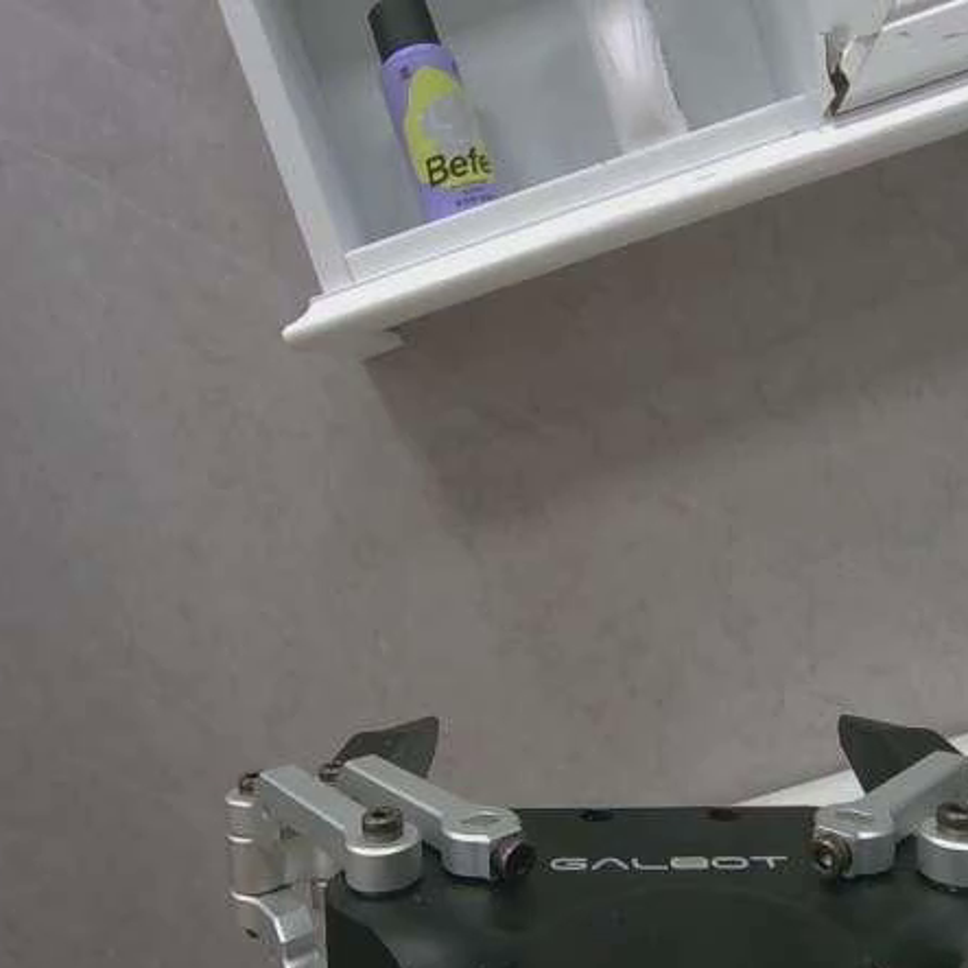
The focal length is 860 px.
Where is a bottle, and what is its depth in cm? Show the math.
Location: (425, 92)
Edges: (391, 117), (463, 91)
Span in pixels = sqrt((463 - 391)^2 + (117 - 91)^2) = 77 px
Actual span: about 3.1 cm
Depth = focal length * actual span / span in pixels = 860 * 3.1 / 77 = 34.6 cm
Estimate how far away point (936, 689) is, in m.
0.428
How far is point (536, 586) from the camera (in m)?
0.420
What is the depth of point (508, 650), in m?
0.425
